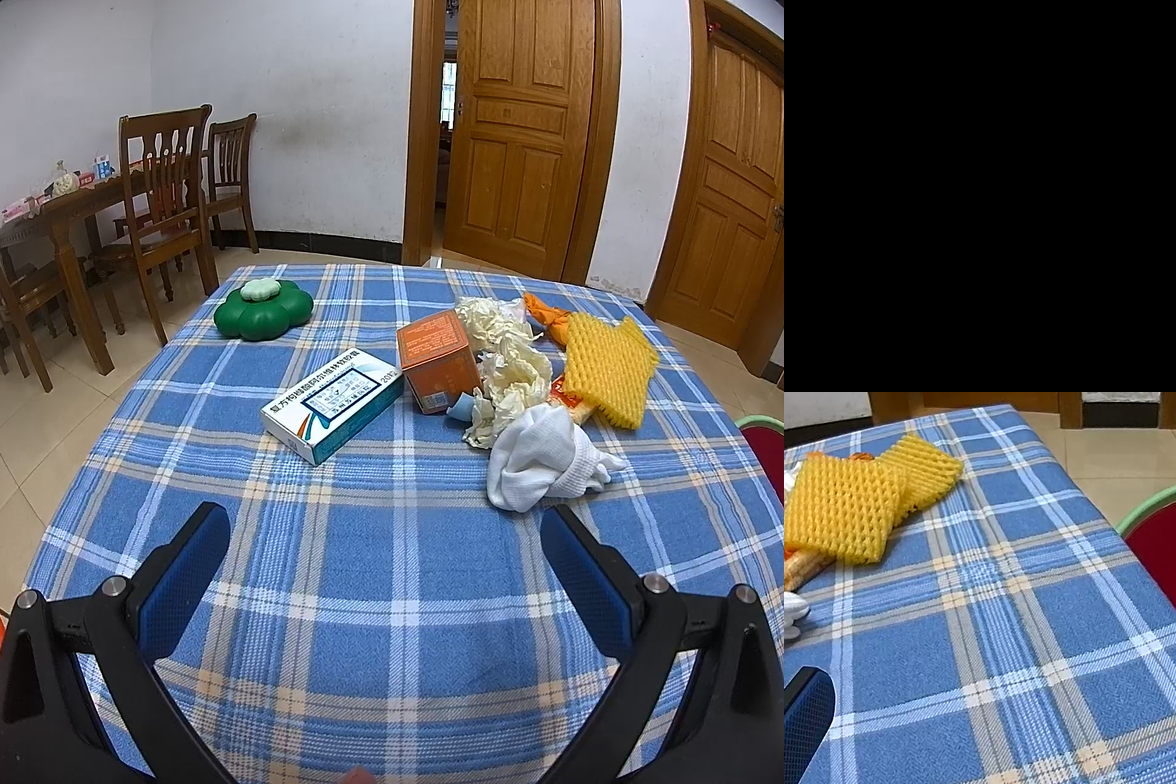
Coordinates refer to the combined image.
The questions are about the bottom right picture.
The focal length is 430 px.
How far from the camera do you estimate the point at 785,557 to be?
0.885 feet

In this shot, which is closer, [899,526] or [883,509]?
[883,509]

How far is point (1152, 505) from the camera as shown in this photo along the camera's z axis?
0.340 meters

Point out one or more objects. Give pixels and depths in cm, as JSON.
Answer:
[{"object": "netting", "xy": [848, 505], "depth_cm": 28.1}]

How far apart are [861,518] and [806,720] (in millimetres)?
201

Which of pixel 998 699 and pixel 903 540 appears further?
pixel 903 540

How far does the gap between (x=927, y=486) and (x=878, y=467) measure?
42 mm

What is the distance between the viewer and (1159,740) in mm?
160

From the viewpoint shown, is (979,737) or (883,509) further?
(883,509)

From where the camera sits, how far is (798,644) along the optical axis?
0.773 ft

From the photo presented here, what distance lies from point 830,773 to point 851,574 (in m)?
0.141

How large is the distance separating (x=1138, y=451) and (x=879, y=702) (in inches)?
64.94

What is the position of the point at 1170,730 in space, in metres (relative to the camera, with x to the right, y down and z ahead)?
(0.078, 0.062, 0.162)

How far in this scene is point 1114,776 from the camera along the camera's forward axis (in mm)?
153

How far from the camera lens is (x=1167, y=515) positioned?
1.145 ft

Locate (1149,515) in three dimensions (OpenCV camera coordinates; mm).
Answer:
(144, -60, 343)

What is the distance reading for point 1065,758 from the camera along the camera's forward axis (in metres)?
0.163

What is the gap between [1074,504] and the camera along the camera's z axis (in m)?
0.302
